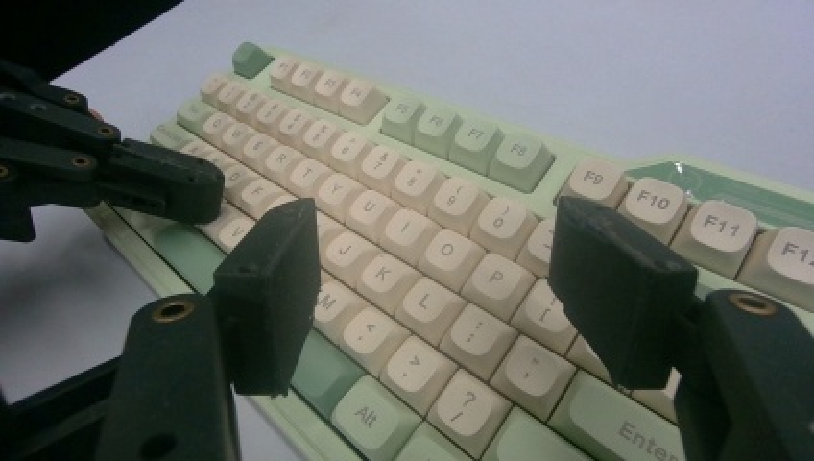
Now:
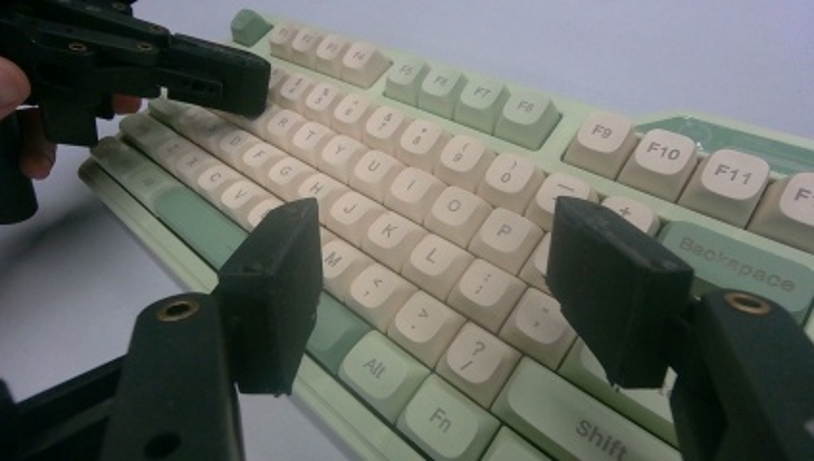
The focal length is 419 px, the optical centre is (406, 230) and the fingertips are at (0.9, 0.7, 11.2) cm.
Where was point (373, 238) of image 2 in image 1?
[367, 282]
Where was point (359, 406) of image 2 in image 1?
[351, 454]
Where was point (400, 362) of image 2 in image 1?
[391, 410]
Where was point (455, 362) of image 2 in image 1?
[446, 413]
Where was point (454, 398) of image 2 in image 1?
[443, 449]
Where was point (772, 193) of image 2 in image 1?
[760, 244]
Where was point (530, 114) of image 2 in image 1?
[523, 157]
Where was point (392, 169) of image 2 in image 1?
[387, 211]
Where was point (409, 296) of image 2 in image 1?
[402, 342]
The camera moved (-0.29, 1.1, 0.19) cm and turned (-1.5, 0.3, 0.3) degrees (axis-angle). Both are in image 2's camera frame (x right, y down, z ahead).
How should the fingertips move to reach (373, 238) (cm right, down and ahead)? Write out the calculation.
Same point in image 1: (367, 282)
Lens distortion: small
With the camera's turn undone = (367, 282) rotated by (1.5, -0.3, -0.3) degrees = (365, 271)
Parallax in y = 271 - 238 = 33 px
Pixels from centre = 271 - 230 = 41 px
Depth = (focal length · move down - pixels from centre · move ahead) / parallax = (419 · 1.1 - 41 · 0.19) / 33 = (460.9 - 7.79) / 33 = 453.11 / 33 = 13.7 cm
Right of the camera = (x - centre x) · depth / focal length = (373 - 406) · 13.7 / 419 = -1.1 cm
Down from the camera = (y - centre y) · depth / focal length = (238 - 230) · 13.7 / 419 = 0.3 cm
From the fingertips = (right, down, depth) - fingertips = (-1.1, 0.3, 13.7) - (0.9, 0.7, 11.2) = (-2.0, -0.4, 2.5) cm
Between the fingers? no
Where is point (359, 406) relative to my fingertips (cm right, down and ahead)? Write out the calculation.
Same point in image 1: (351, 454)
Lens distortion: small
With the camera's turn undone = (351, 454) rotated by (1.5, -0.3, -0.3) degrees = (351, 441)
Parallax in y = 441 - 406 = 35 px
Pixels from centre = 441 - 230 = 211 px
Depth = (focal length · move down - pixels from centre · move ahead) / parallax = (419 · 1.1 - 211 · 0.19) / 35 = (460.9 - 40.09) / 35 = 420.81 / 35 = 12.0 cm
Right of the camera = (x - centre x) · depth / focal length = (359 - 406) · 12.0 / 419 = -1.3 cm
Down from the camera = (y - centre y) · depth / focal length = (406 - 230) · 12.0 / 419 = 5.0 cm
From the fingertips = (right, down, depth) - fingertips = (-1.3, 5.0, 12.0) - (0.9, 0.7, 11.2) = (-2.2, 4.3, 0.8) cm
Between the fingers? no
